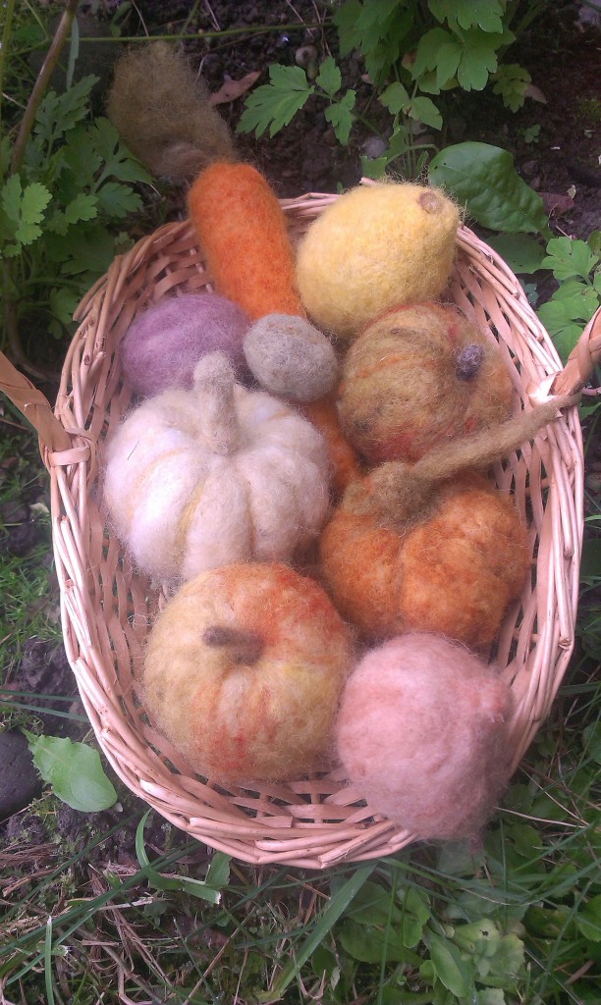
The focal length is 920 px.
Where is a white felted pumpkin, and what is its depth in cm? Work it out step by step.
Pixel: (214, 477)
Edge pixels: (105, 494), (327, 459)
Size in pixels = sqrt((327 - 105)^2 + (494 - 459)^2) = 225 px
Actual size: about 7.6 cm
Depth = focal length * actual size / size in pixels = 920 * 7.6 / 225 = 31.1 cm
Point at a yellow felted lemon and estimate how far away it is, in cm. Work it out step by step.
Pixel: (375, 253)
Edge pixels: (304, 303), (454, 203)
Size in pixels = sqrt((454 - 304)^2 + (303 - 203)^2) = 180 px
Actual size: about 6.6 cm
Depth = focal length * actual size / size in pixels = 920 * 6.6 / 180 = 33.7 cm
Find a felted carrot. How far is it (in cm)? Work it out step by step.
Pixel: (245, 239)
Edge pixels: (214, 165), (274, 311)
Size in pixels = sqrt((274 - 214)^2 + (311 - 165)^2) = 158 px
Actual size: about 6.4 cm
Depth = focal length * actual size / size in pixels = 920 * 6.4 / 158 = 37.3 cm
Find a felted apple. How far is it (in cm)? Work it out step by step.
Pixel: (248, 673)
Edge pixels: (243, 782), (252, 562)
Size in pixels = sqrt((252 - 243)^2 + (782 - 562)^2) = 220 px
Actual size: about 6.8 cm
Depth = focal length * actual size / size in pixels = 920 * 6.8 / 220 = 28.4 cm
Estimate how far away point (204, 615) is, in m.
0.289
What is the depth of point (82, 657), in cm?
29.9
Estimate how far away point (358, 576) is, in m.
0.312
